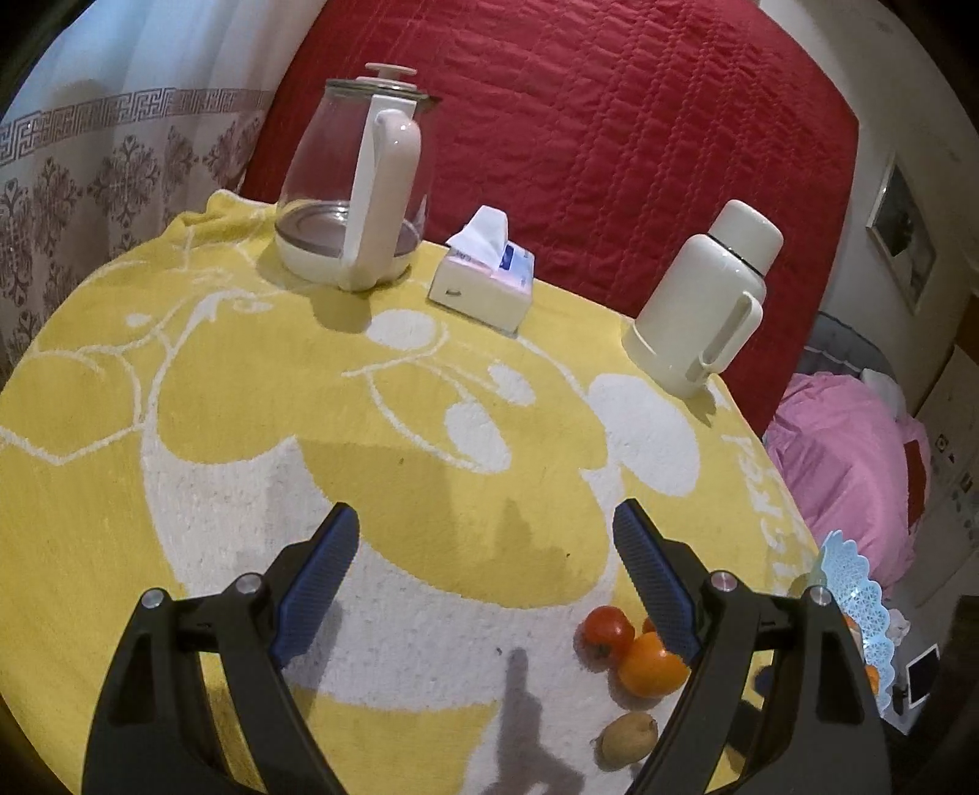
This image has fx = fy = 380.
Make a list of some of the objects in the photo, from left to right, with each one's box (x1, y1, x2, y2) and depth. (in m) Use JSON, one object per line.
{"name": "glass kettle", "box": [275, 63, 439, 291], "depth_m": 0.246}
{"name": "tissue pack", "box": [428, 240, 534, 333], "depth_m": 0.343}
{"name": "red tomato", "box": [581, 605, 635, 661], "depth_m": 0.152}
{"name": "orange fruit", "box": [617, 632, 690, 698], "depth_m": 0.134}
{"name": "white thermos", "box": [623, 200, 783, 398], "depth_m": 0.361}

